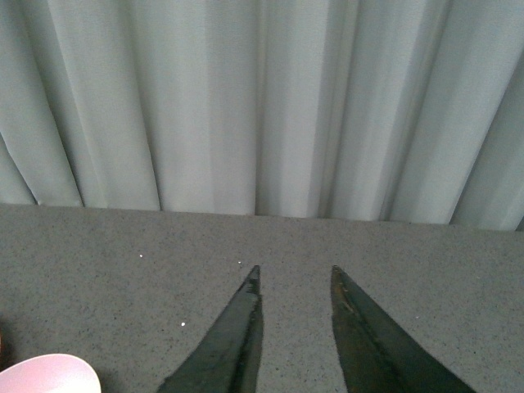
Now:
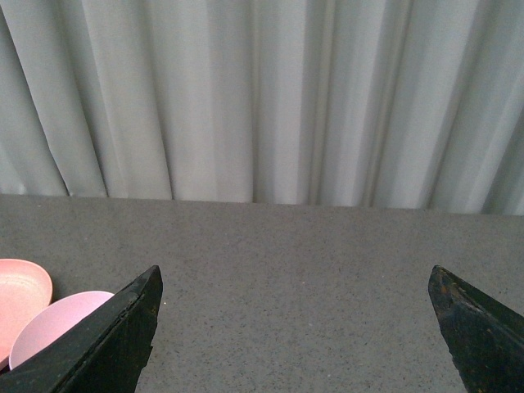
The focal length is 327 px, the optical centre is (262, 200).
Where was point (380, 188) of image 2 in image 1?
[401, 199]
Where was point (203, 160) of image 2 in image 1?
[197, 166]
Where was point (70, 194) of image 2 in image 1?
[38, 202]
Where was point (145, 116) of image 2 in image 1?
[126, 113]
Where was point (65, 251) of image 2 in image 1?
[26, 281]
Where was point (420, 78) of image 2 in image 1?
[462, 72]
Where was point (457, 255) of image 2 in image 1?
[501, 288]
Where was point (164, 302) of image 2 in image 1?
[149, 358]
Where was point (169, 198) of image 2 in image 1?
[156, 209]
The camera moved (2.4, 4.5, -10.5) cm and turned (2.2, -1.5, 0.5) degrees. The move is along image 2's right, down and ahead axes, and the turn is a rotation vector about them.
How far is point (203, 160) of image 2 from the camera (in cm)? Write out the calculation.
In image 1: (197, 166)
Lens distortion: small
Corrected for the turn = (197, 166) rotated by (-2.2, 1.5, -0.5) degrees = (206, 179)
Parallax in y = 179 - 160 = 19 px
Pixels from centre = 179 - 200 = -21 px
Depth = (focal length × move down - pixels from centre × move ahead) / parallax = (327 × 4.5 - (-21) × (-10.5)) / 19 = (1471.5 - 220.5) / 19 = 1251 / 19 = 65.8 cm
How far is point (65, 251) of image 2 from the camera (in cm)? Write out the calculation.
In image 1: (26, 281)
Lens distortion: small
Corrected for the turn = (26, 281) rotated by (-2.2, 1.5, -0.5) degrees = (37, 295)
Parallax in y = 295 - 251 = 44 px
Pixels from centre = 295 - 200 = 95 px
Depth = (focal length × move down - pixels from centre × move ahead) / parallax = (327 × 4.5 - 95 × (-10.5)) / 44 = (1471.5 - (-997.5)) / 44 = 2469 / 44 = 56.1 cm
